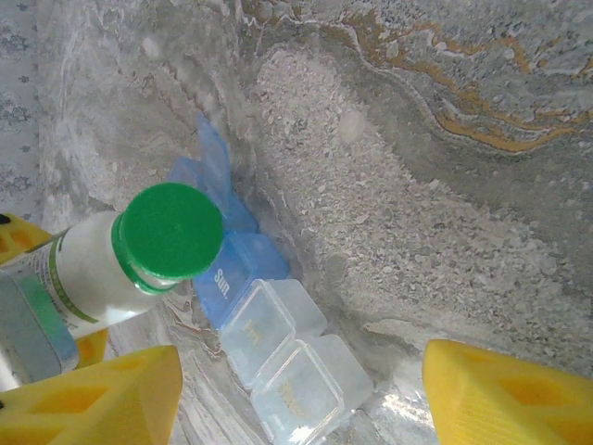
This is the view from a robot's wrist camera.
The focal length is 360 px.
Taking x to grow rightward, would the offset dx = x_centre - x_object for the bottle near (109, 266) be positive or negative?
positive
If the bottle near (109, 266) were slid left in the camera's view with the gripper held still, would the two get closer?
no
